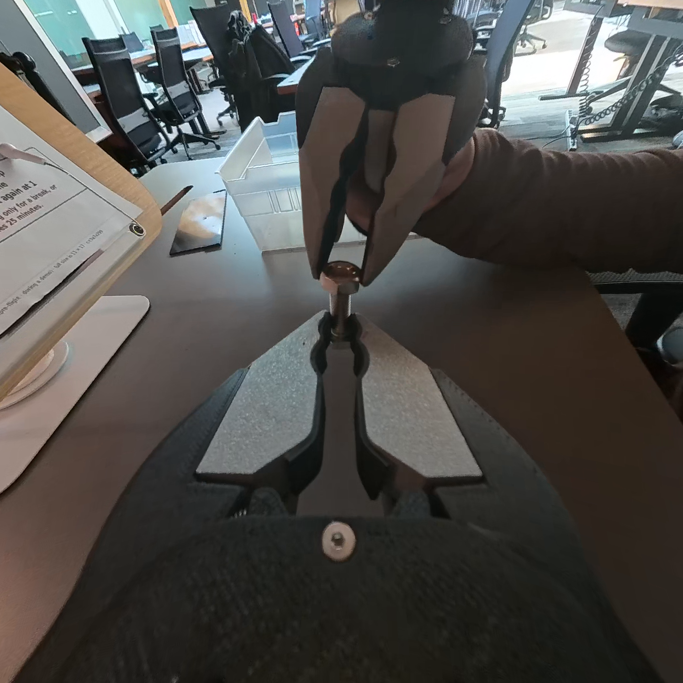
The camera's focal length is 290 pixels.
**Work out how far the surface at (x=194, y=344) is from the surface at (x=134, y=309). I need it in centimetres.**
About 10.9 cm.

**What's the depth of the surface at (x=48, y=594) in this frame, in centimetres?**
Maybe 16.7 cm.

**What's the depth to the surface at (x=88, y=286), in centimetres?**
I'd estimate 21.1 cm.

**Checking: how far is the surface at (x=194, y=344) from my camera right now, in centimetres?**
It's 28.4 cm away.

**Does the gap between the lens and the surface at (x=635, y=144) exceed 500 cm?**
No

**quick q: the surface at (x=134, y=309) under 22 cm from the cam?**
No

